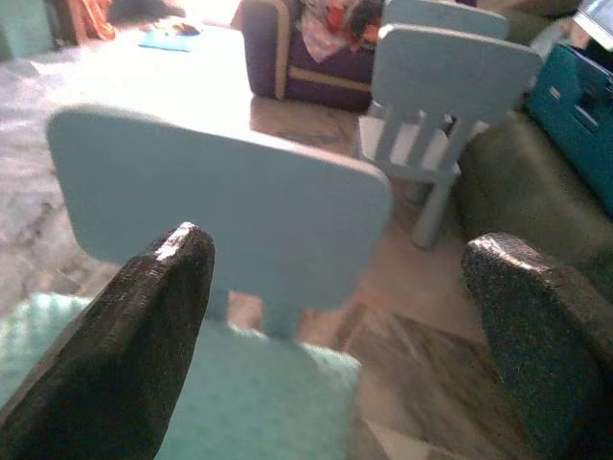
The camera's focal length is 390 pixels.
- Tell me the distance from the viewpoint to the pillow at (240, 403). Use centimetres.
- 37.0 cm from the camera.
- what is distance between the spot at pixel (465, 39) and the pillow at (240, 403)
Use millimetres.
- Around 876 mm, point to point.
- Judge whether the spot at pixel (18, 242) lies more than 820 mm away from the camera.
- yes
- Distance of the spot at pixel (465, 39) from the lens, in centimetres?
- 86.9 cm.
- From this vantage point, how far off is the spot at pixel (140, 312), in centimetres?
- Approximately 6.2 cm.
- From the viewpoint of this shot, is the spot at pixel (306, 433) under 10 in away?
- no
